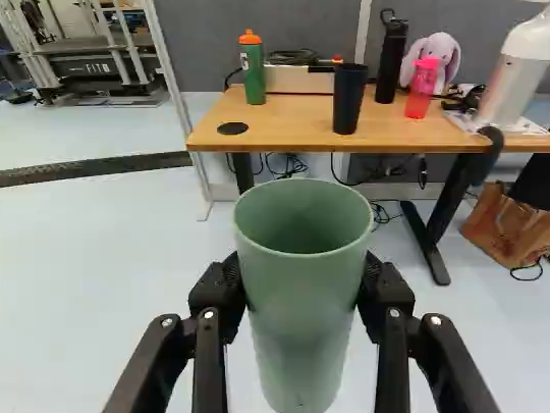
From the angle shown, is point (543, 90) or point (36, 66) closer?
point (543, 90)

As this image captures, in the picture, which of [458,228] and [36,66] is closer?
[458,228]

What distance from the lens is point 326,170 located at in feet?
4.44

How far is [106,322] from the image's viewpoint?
1.06 m

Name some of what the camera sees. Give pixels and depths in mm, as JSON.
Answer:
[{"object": "green cup", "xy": [305, 309], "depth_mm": 117}]

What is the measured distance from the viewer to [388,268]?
0.15 metres

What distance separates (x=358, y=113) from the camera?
0.66 meters

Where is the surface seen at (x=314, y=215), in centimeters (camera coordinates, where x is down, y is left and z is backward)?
(0.6, -2.8, -16.6)

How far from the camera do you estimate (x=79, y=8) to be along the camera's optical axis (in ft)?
16.48

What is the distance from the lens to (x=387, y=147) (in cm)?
63.7

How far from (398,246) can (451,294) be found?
1.027 feet

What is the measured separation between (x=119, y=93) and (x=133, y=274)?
2919 millimetres

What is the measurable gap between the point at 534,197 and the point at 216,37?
1.57m

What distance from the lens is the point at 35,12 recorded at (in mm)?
5055

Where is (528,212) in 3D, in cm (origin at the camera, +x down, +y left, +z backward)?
(2.7, -111.3, -93.1)

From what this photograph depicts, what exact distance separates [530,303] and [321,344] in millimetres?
1378

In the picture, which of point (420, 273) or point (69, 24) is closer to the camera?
point (420, 273)

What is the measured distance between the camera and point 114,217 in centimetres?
156.6
